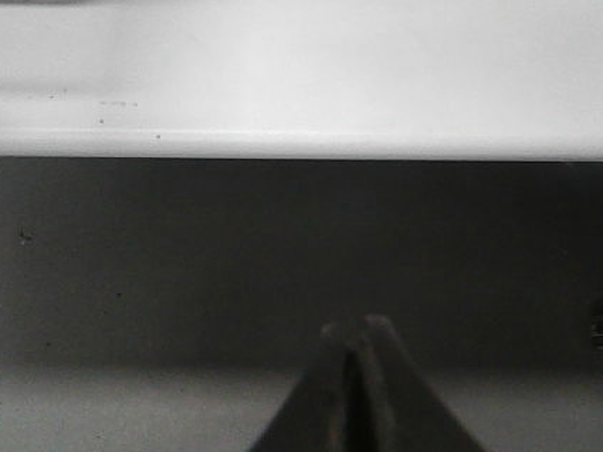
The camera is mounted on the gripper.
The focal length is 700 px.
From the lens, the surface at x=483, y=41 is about 15.1 in away.
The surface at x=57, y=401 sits 45.2 in from the camera.
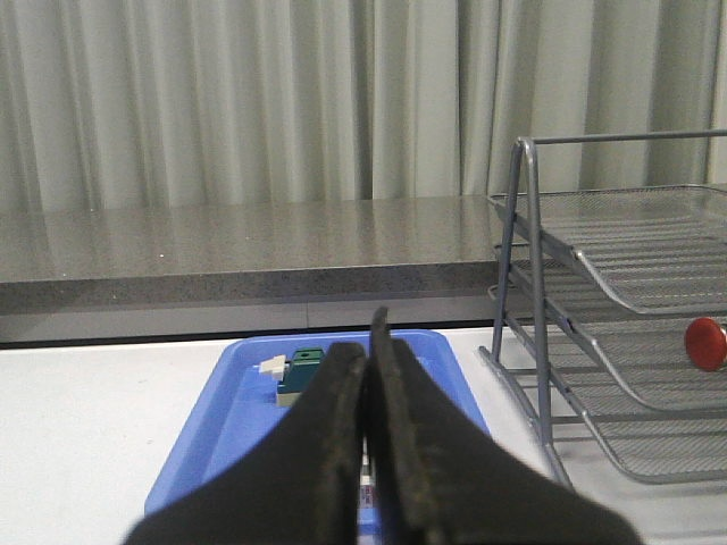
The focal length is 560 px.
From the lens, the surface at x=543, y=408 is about 18.6 in away.
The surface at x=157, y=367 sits 26.9 in from the camera.
